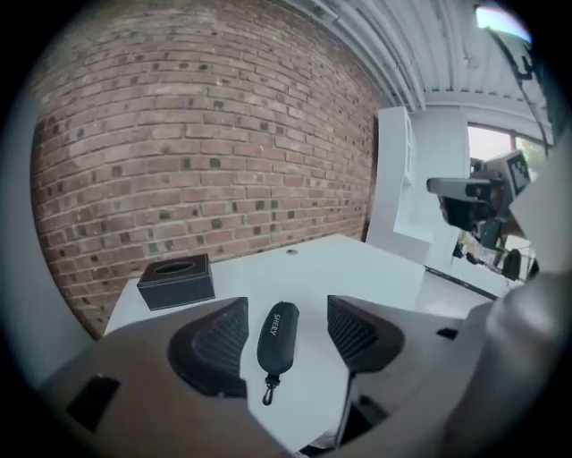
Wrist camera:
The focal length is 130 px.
Question: What depth would a depth sensor at the camera report for the spot at x=279, y=263?
Answer: 0.568 metres.

Question: From where the camera stands, is the spot at x=330, y=230 or the spot at x=197, y=243 closer?
Answer: The spot at x=197, y=243.

Question: What is the depth value of the spot at x=180, y=207?
Answer: 0.406 metres.

Question: The spot at x=197, y=243 to the spot at x=300, y=295, how far?
Answer: 0.432 metres.

